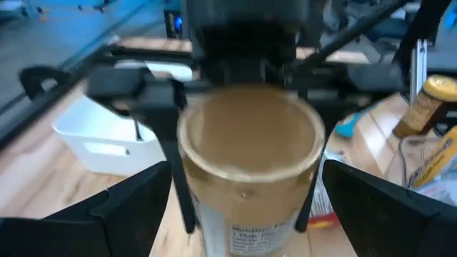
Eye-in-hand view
To keep clear of the gold lid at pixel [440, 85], which way should the gripper head, left or right, from the camera's view? left
If you push the gold-lidded jar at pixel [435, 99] sideways from its left side, as seen from the camera, does it move toward the gripper or away from the gripper? away from the gripper
Would you need to add to the gold-lidded jar's x-coordinate to reach the centre's x? no
Which gripper side, right or left, should face away from the gold lid for a sideways push, as the camera sees it? left
